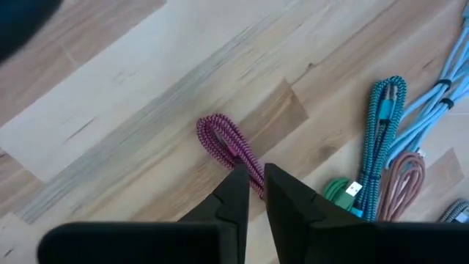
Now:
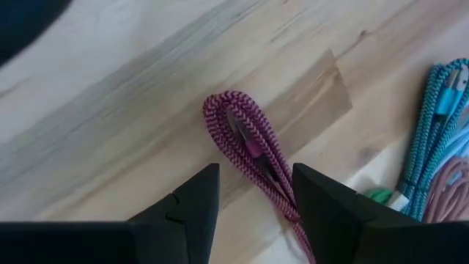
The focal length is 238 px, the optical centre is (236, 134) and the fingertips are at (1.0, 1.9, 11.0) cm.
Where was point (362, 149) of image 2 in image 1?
[322, 147]
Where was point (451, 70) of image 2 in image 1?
[384, 86]
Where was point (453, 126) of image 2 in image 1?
[391, 128]
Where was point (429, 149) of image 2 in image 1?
[377, 146]
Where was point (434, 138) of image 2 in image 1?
[381, 138]
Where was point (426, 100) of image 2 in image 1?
[370, 109]
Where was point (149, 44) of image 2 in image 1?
[163, 89]
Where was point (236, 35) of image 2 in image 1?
[217, 77]
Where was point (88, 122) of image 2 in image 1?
[129, 137]
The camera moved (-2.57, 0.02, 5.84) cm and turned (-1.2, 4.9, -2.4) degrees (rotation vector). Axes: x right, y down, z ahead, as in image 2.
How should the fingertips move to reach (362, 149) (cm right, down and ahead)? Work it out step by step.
Match in image 1: (322, 147)
Lens distortion: small
With the camera's turn undone = (322, 147) rotated by (1.2, -4.9, 2.4) degrees = (299, 145)
Disparity in x = 299 - 362 = -63 px
Pixels from centre = 299 - 236 = 63 px
Depth = (focal length × move right - pixels from centre × move ahead) / disparity = (238 × (-2.57) - 63 × 5.84) / (-63) = (-611.66 - 367.92) / (-63) = -979.58 / (-63) = 15.5 cm
Right of the camera = (x - centre x) × depth / focal length = (362 - 236) × 15.5 / 238 = 8.2 cm
Down from the camera = (y - centre y) × depth / focal length = (149 - 134) × 15.5 / 238 = 1.0 cm
From the fingertips = (right, down, depth) - fingertips = (8.2, 1.0, 15.5) - (1.0, 1.9, 11.0) = (7.2, -0.9, 4.5) cm
If I closed now, would that point be between the fingertips? no
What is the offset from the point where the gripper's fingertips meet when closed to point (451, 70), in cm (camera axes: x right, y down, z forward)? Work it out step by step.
Match in image 1: (384, 86)
Lens distortion: small
With the camera's turn undone = (384, 86) rotated by (1.2, -4.9, 2.4) degrees = (360, 89)
Disparity in x = 360 - 451 = -91 px
Pixels from centre = 360 - 236 = 124 px
Depth = (focal length × move right - pixels from centre × move ahead) / disparity = (238 × (-2.57) - 124 × 5.84) / (-91) = (-611.66 - 724.16) / (-91) = -1335.82 / (-91) = 14.7 cm
Right of the camera ≈ 13.5 cm
Down from the camera ≈ -4.0 cm
From the fingertips = (right, down, depth) - fingertips = (13.5, -4.0, 14.7) - (1.0, 1.9, 11.0) = (12.5, -5.9, 3.7) cm
If I closed now, would that point be between the fingertips? no
